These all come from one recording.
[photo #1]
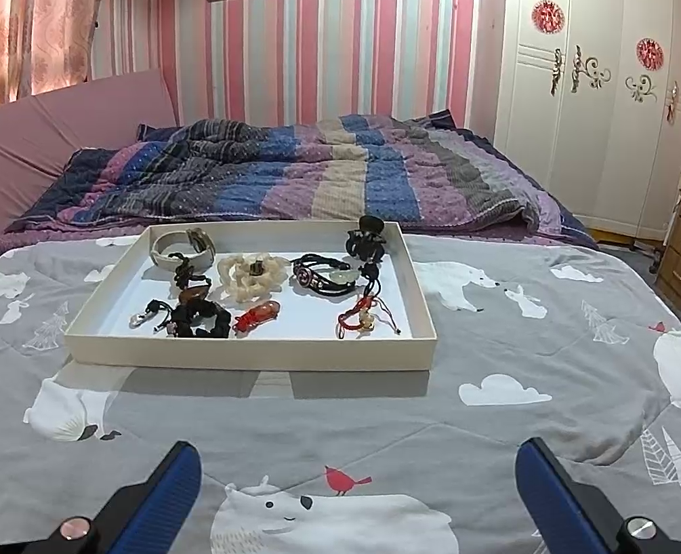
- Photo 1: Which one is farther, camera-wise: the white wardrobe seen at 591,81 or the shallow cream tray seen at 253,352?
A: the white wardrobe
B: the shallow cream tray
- A: the white wardrobe
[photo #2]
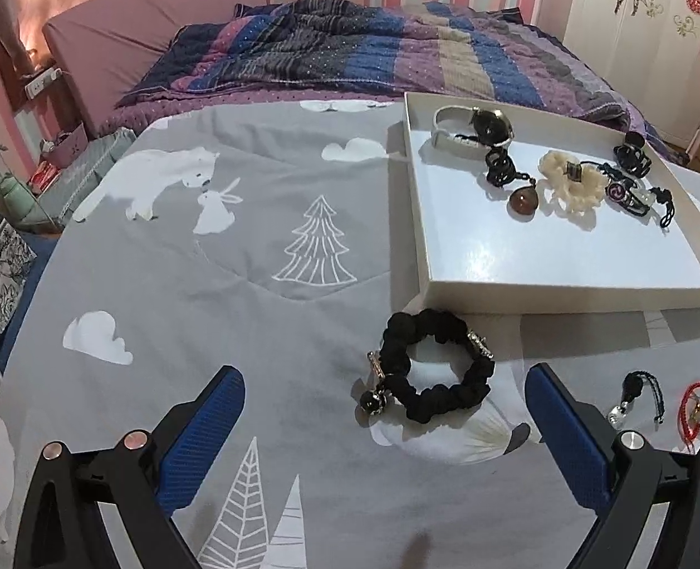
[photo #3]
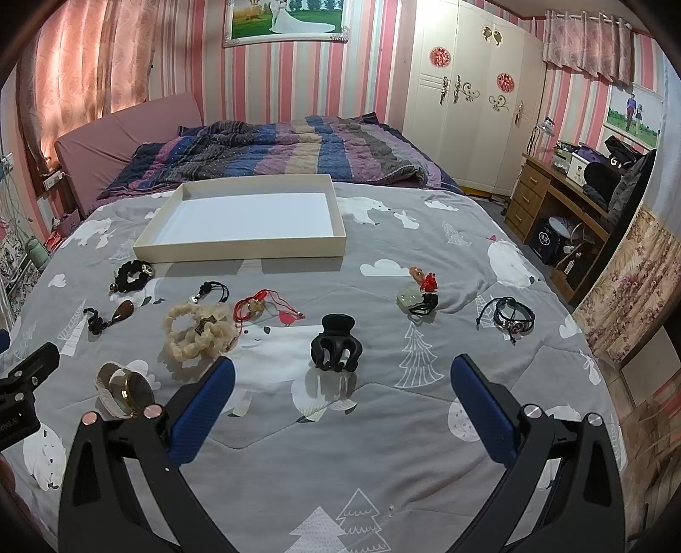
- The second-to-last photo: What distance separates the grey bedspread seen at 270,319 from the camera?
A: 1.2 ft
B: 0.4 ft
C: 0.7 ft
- C: 0.7 ft
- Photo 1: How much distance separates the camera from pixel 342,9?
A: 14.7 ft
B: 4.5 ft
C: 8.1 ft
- C: 8.1 ft
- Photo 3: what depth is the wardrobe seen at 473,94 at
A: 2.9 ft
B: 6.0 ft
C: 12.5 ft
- B: 6.0 ft
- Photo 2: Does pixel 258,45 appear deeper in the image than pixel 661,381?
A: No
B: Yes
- B: Yes
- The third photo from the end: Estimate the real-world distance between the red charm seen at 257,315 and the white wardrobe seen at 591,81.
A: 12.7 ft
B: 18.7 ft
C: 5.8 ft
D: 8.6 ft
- D: 8.6 ft
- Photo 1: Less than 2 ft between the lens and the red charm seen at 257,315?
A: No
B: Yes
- B: Yes
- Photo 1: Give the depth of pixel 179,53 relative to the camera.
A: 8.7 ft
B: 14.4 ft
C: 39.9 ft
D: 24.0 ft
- A: 8.7 ft
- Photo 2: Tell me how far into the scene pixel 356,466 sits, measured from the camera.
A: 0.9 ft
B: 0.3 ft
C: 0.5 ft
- C: 0.5 ft
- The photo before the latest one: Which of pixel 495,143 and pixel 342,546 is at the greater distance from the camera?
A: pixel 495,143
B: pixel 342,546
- A: pixel 495,143
